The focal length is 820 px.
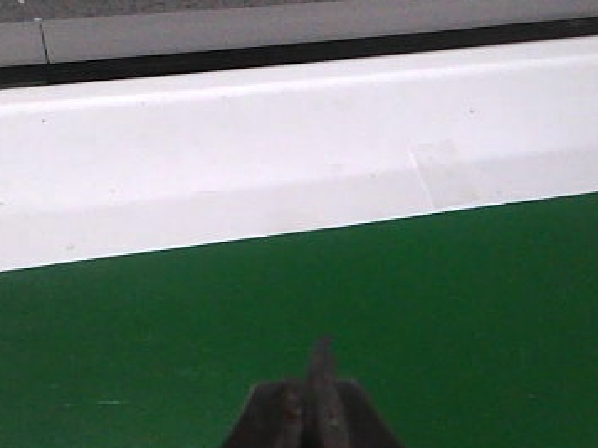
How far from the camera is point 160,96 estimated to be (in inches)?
20.06

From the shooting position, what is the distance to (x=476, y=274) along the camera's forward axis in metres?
0.390

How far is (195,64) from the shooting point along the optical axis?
20.76 inches

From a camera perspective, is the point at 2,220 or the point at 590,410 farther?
the point at 2,220

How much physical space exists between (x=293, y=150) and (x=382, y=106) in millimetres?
70

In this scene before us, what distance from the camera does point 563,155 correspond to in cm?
52.6

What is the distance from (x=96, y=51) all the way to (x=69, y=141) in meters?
0.060

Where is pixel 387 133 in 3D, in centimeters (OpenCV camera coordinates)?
(5.5, -5.7, 51.8)

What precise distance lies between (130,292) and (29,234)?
0.366 feet

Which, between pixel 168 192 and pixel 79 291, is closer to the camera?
pixel 79 291

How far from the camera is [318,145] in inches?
19.90

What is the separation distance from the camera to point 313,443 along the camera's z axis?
0.106 meters

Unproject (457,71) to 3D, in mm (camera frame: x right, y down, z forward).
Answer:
(106, -102, 555)

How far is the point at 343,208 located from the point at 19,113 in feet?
0.651

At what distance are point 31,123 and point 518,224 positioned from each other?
0.282m

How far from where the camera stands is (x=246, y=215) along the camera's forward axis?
1.544 feet

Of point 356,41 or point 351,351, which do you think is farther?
point 356,41

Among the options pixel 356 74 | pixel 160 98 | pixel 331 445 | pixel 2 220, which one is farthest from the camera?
pixel 356 74

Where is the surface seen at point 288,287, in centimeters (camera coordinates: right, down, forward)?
(-0.5, 2.9, 37.4)

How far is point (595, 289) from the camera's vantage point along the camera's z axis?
394 mm

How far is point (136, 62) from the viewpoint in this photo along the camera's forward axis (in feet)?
1.701

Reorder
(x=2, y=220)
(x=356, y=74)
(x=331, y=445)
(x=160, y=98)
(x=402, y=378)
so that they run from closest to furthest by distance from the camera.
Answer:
1. (x=331, y=445)
2. (x=402, y=378)
3. (x=2, y=220)
4. (x=160, y=98)
5. (x=356, y=74)

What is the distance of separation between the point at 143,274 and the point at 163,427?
0.233 ft
